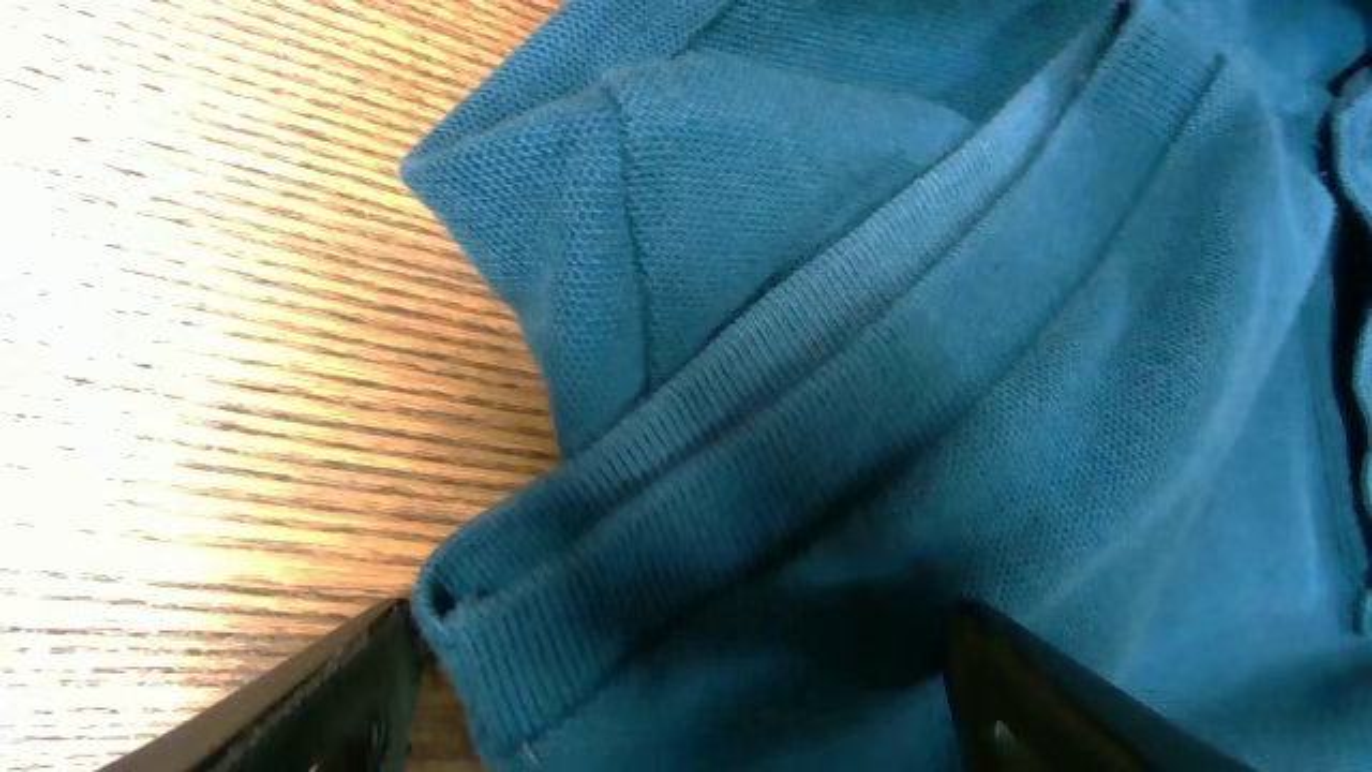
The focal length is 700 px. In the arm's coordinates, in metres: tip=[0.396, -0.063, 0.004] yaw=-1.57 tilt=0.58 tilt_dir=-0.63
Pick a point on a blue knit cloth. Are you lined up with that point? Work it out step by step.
Blue knit cloth: pixel (922, 256)
Where the gripper would land: (680, 634)
Gap right in the image ≈ 0.037 m
Gap up in the image ≈ 0.054 m
Image right, in the arm's axes = (cos(yaw), sin(yaw)) = (cos(-1.57), sin(-1.57)) = (0.001, -1.000)
Image up, in the arm's axes = (-sin(yaw), cos(yaw)) = (1.000, 0.001)
Move = gap right · image right + gap up · image up = 0.037 · (0.001, -1.000) + 0.054 · (1.000, 0.001) = (0.054, -0.037) m
Goal = tip + move = (0.396, -0.063) + (0.054, -0.037) = (0.450, -0.100) m
Length of the move = √(0.054² + (-0.037)²) = 0.065 m
Lined up (within 0.02 m)? 0.065 ≥ 0.02, so no
